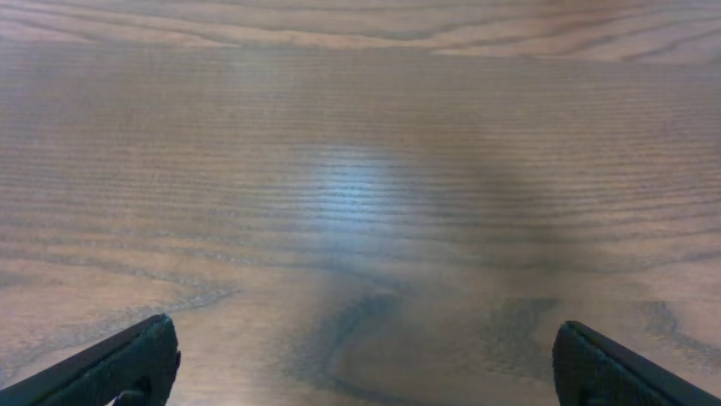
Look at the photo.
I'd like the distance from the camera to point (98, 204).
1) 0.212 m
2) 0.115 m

1

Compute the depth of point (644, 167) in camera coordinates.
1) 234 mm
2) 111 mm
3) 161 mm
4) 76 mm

1

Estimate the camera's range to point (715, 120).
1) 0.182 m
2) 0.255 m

2

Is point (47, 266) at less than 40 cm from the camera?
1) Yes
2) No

1

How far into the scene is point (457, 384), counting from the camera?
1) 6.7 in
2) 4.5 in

1

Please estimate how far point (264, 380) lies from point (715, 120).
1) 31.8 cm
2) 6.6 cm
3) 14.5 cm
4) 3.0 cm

1

